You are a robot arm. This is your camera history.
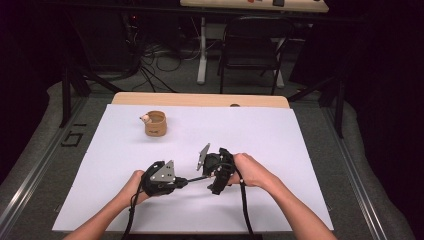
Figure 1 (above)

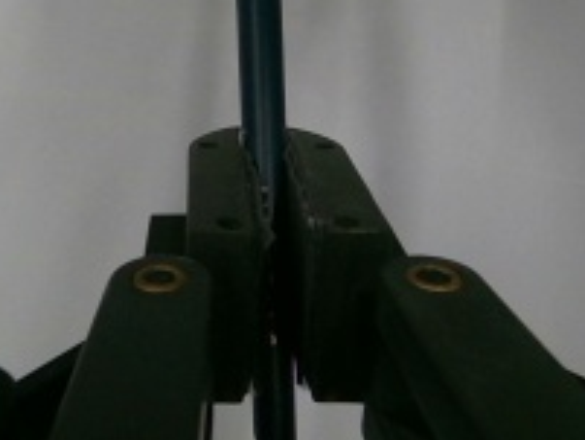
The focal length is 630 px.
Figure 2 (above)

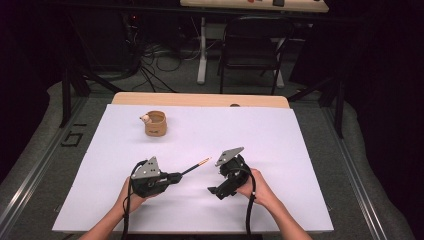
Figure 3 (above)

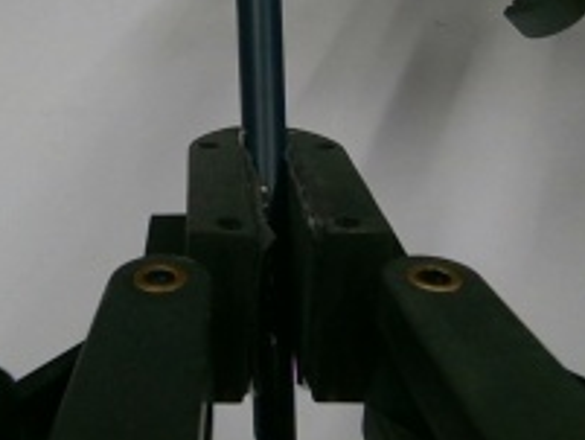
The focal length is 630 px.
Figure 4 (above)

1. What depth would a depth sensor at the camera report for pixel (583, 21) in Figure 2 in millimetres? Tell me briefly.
Estimated at 180 mm.
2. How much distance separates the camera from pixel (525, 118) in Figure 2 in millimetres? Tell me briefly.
Roughly 168 mm.
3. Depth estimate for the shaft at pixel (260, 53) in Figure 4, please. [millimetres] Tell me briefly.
It's about 98 mm away.
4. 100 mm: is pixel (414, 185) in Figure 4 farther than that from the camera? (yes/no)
Yes.
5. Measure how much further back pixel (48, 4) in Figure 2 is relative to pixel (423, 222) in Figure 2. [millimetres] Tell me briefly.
Close to 30 mm.
